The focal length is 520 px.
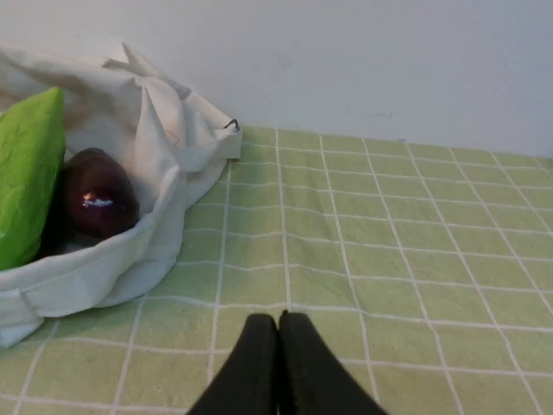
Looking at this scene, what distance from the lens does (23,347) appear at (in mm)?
305

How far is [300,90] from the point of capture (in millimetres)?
574

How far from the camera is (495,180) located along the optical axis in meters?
0.555

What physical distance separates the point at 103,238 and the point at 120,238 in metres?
0.012

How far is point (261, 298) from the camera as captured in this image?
364 mm

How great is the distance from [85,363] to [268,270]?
0.144 m

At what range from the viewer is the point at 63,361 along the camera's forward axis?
0.986ft

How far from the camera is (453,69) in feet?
1.825

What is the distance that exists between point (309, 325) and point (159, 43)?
498mm

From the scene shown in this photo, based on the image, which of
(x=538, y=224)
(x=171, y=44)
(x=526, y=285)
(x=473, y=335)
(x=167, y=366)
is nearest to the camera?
(x=167, y=366)

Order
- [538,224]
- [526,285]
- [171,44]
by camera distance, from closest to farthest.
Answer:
[526,285]
[538,224]
[171,44]

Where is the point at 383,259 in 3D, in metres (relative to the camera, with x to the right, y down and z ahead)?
(0.085, 0.042, 0.419)

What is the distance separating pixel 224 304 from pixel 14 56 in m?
0.232

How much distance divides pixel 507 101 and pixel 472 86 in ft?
0.146

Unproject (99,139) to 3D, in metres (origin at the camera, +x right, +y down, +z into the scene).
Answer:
(-0.150, -0.058, 0.442)

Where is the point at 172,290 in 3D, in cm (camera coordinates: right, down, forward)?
(-7.2, 5.8, 36.0)

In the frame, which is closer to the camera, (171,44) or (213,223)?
(213,223)

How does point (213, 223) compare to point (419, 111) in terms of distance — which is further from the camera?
point (419, 111)

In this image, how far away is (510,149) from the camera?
612 mm

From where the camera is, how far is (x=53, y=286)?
0.961 ft

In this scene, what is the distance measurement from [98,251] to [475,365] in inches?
9.64

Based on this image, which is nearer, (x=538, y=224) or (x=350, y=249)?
(x=350, y=249)

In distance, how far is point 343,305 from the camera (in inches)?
14.49
